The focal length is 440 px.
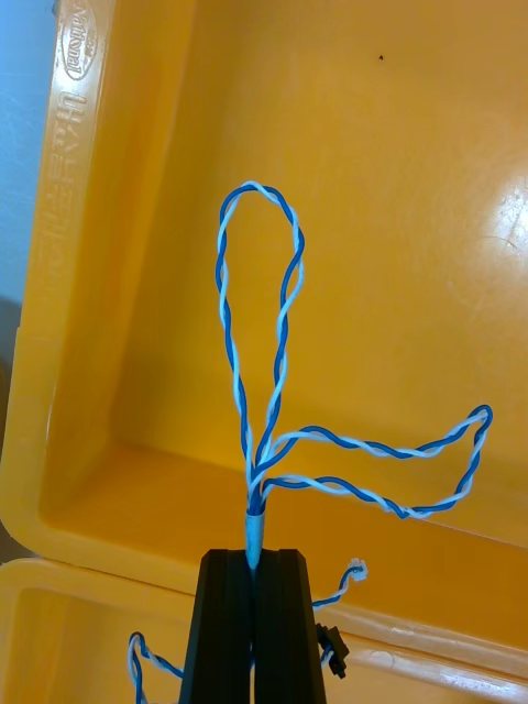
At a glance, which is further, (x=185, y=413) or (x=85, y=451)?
(x=185, y=413)

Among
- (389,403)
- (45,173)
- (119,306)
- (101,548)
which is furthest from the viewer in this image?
(389,403)

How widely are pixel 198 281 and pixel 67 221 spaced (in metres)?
0.08

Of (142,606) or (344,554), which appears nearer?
(142,606)

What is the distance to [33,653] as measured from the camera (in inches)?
8.84

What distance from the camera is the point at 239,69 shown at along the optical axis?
0.17 m

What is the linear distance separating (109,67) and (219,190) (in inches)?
2.88

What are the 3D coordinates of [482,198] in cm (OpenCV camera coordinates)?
(9.8, -6.6, 18.5)

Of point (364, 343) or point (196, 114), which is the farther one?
point (364, 343)

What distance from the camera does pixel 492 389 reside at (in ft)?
0.70

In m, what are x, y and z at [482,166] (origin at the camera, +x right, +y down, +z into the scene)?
(0.096, -0.078, 0.181)

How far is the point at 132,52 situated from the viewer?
13.2 centimetres

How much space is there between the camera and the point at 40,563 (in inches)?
6.85

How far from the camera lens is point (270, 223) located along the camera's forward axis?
0.631 feet

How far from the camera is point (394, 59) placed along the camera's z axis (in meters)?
0.17

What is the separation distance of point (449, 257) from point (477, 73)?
73 mm

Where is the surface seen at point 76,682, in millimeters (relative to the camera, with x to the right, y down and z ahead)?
(-120, 222, 288)

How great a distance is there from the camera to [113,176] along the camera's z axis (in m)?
0.15

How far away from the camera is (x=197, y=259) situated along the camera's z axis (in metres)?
0.20

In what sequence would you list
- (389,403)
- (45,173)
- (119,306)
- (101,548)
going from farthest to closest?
(389,403)
(119,306)
(101,548)
(45,173)

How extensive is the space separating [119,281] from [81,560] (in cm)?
11.5

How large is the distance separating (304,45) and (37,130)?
0.12 metres

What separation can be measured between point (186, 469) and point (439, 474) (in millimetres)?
133
